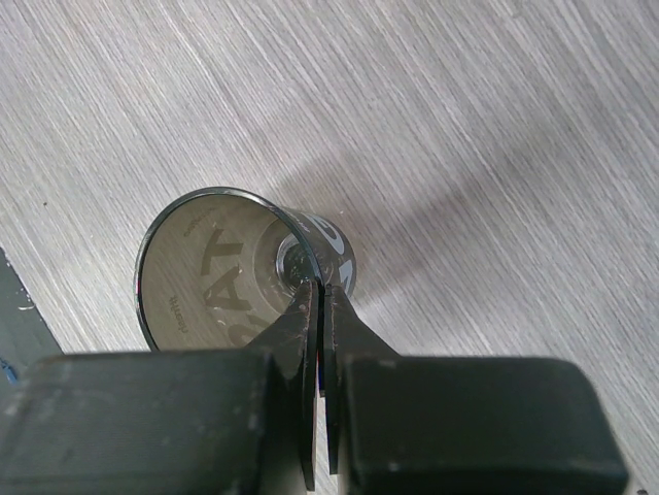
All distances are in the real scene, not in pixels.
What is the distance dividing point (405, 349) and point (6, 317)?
0.320 metres

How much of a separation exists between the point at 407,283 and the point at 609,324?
10.6 cm

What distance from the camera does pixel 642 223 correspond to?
0.651 ft

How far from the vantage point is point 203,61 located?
0.818 feet

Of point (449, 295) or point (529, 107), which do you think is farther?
point (449, 295)

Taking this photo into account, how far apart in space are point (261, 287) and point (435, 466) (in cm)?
20.7

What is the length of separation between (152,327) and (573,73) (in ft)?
0.761

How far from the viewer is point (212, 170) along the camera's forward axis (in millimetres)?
258

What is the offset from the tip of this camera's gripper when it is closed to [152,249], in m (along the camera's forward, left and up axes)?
(0.022, 0.073, 0.017)

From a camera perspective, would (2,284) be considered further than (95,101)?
Yes

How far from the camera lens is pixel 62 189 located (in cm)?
29.3

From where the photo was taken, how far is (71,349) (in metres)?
0.312

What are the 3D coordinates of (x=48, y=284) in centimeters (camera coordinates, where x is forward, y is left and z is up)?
(30.9, 21.8, -2.9)

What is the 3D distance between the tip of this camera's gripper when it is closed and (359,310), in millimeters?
99

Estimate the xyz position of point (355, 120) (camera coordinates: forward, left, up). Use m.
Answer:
(0.229, -0.014, 0.072)

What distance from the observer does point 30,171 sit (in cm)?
29.9

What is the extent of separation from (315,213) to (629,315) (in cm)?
17.6

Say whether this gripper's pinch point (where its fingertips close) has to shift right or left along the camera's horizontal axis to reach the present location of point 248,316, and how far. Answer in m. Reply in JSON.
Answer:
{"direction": "left", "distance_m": 0.041}

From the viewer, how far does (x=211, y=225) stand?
0.189 meters

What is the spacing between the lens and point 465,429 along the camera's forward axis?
0.030m

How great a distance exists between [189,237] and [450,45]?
0.165 m

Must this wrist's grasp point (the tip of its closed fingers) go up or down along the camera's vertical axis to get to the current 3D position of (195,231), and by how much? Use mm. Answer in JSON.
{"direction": "up", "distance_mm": 25}

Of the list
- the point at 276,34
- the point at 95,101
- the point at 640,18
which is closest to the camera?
the point at 640,18

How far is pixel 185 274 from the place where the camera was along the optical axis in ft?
0.628

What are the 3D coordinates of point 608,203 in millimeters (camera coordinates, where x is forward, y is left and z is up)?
(201, -140, 22)

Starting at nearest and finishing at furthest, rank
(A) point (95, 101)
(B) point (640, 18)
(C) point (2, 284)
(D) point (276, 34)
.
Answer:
1. (B) point (640, 18)
2. (D) point (276, 34)
3. (A) point (95, 101)
4. (C) point (2, 284)

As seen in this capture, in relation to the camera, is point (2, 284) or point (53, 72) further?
point (2, 284)
